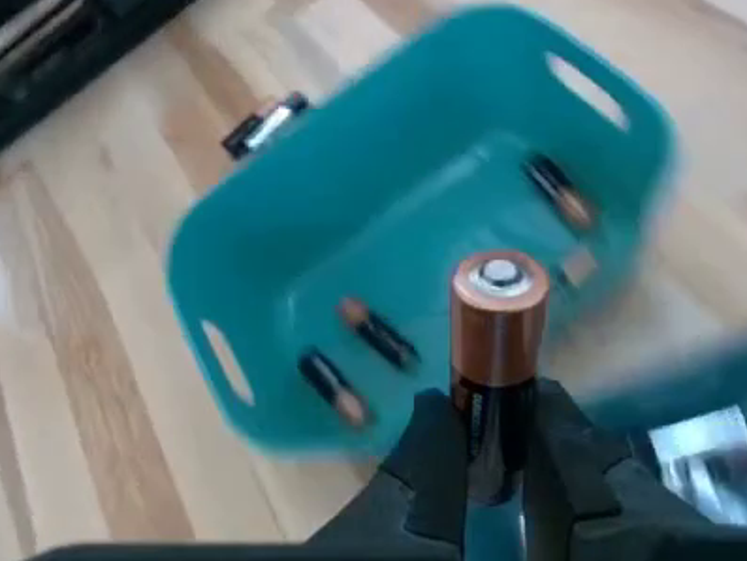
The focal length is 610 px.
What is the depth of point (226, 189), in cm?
29.1
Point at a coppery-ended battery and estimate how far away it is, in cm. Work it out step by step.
Location: (501, 283)
Edges: (476, 500), (504, 251)
Apparent size = √((504 - 476)² + (500 - 251)²) = 251 px
Physical size ≈ 3.7 cm
Distance from the camera = focal length × physical size / apparent size = 610 × 3.7 / 251 = 9.0 cm
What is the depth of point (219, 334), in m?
0.289
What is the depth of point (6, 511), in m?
0.356
